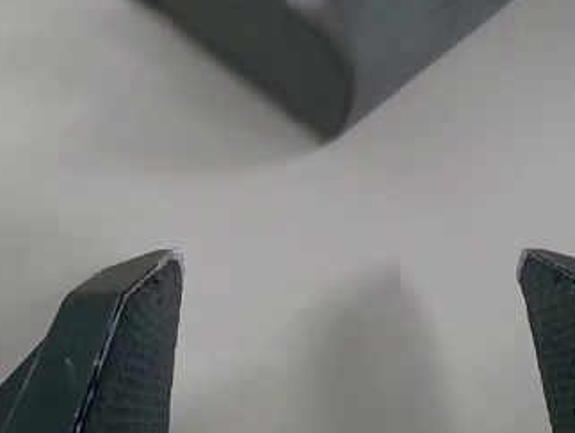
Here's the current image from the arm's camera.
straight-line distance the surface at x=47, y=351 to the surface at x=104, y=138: 9cm.
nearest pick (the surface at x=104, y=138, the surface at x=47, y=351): The surface at x=47, y=351.
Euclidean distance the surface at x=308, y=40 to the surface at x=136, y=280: 7cm.
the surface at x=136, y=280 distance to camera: 8cm.
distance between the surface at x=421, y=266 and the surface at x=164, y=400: 6cm.
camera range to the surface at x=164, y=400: 9cm.
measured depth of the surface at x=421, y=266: 13cm.
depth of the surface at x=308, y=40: 14cm.
